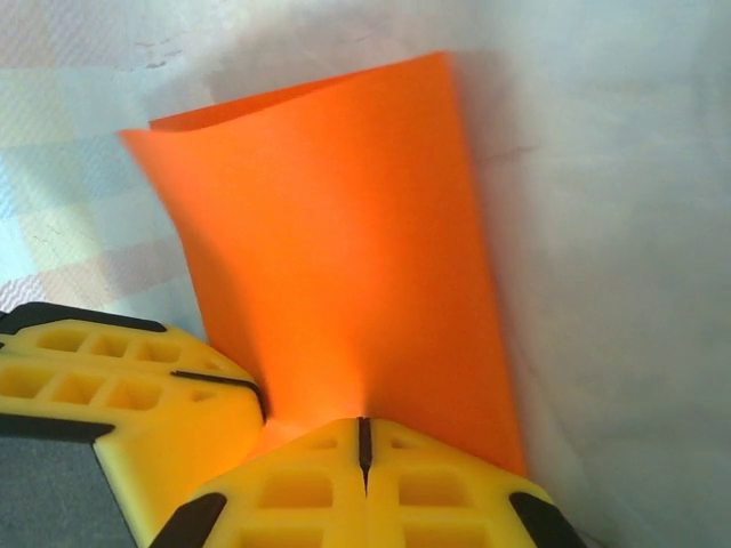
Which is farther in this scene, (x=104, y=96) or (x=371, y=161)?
(x=104, y=96)

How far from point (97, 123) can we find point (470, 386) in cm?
13.2

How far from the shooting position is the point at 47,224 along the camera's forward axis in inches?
8.52

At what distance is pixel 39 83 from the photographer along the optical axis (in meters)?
0.156

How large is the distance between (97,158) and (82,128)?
0.034ft

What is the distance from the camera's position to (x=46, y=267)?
25.1 cm

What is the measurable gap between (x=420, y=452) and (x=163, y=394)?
2.50 inches

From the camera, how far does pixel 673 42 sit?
0.041 meters

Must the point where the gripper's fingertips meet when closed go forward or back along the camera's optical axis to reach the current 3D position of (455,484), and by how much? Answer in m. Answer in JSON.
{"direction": "back", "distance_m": 0.023}

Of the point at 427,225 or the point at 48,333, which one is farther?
the point at 48,333

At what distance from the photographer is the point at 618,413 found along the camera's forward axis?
5.7 cm

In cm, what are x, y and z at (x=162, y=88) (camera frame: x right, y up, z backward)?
(-4.5, 4.3, -10.2)

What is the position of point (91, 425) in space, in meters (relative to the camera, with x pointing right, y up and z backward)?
(-0.055, -0.031, -0.091)

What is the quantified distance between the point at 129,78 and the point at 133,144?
17 mm

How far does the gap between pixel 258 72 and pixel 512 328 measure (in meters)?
0.061

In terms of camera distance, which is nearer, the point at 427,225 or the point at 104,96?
the point at 427,225

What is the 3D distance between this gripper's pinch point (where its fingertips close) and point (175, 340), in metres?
0.066

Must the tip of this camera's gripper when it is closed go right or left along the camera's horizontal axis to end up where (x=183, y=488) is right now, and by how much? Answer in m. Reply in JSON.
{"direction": "left", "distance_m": 0.041}

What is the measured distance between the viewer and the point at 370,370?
0.083 m

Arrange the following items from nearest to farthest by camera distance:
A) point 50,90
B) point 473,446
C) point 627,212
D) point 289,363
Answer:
point 627,212 → point 473,446 → point 289,363 → point 50,90

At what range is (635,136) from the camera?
1.78 inches

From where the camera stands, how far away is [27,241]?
0.261 meters

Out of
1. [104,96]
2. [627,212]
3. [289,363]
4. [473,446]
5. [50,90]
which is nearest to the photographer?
[627,212]

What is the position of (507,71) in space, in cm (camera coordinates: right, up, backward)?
(1.7, 2.3, -5.1)

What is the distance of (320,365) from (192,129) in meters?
0.057

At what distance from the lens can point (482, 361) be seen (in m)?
0.066

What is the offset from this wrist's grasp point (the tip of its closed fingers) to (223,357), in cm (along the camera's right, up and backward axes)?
(-3.9, 1.2, -3.2)
